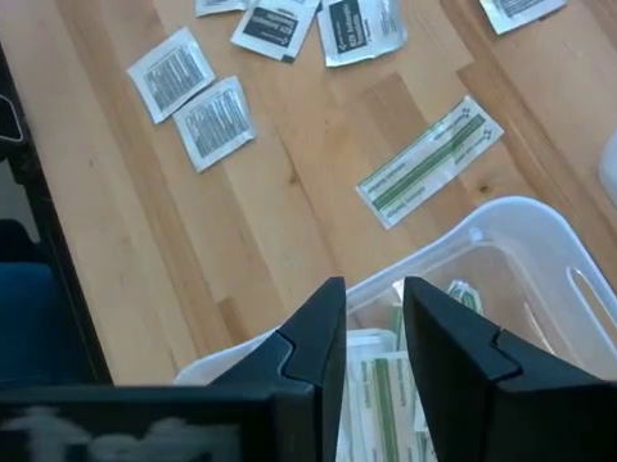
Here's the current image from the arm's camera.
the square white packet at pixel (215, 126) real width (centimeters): 5.3
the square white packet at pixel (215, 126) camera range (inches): 11.6
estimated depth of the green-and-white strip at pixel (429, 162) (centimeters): 25.7
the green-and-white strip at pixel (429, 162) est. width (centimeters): 3.2
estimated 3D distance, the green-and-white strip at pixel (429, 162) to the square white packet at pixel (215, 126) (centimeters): 15.1
